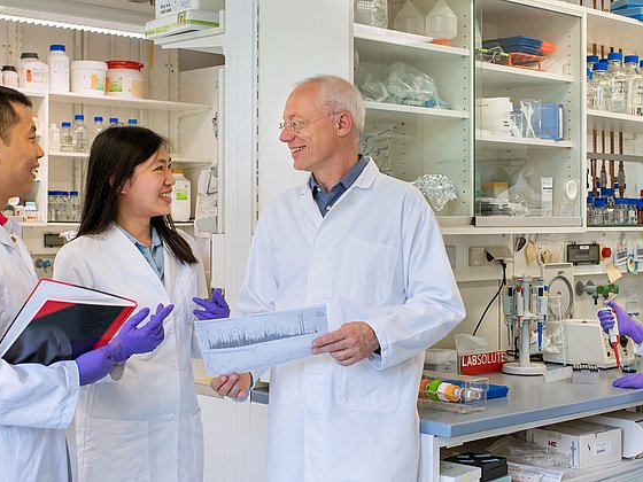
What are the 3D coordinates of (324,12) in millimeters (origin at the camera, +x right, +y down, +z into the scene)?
(9, -702, 2864)

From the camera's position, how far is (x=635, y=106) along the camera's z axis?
4060 mm

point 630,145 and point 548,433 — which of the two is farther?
point 630,145

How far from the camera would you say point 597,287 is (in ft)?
13.7

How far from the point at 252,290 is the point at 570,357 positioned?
1.55m

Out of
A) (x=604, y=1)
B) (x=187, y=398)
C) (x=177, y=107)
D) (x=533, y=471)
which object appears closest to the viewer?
(x=187, y=398)

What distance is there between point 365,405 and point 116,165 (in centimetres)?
88

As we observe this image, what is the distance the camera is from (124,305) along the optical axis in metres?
1.92

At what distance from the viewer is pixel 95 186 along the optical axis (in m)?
2.41

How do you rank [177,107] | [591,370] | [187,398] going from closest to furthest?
[187,398] → [591,370] → [177,107]

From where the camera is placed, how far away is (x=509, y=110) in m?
3.49

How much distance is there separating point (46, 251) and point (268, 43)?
10.0ft

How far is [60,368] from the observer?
185 centimetres

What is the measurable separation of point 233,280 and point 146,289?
2.33 feet

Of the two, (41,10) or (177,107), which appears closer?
(41,10)

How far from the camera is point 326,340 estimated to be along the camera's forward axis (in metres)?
2.21

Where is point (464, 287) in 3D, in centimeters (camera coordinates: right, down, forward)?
(57, 19, 375)

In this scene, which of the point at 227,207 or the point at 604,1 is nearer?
the point at 227,207

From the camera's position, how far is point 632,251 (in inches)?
174

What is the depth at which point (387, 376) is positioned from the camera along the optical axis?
7.75ft

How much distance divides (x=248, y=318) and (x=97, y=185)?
569mm

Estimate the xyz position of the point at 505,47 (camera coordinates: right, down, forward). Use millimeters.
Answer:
(685, -720, 3490)

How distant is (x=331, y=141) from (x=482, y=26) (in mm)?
1183
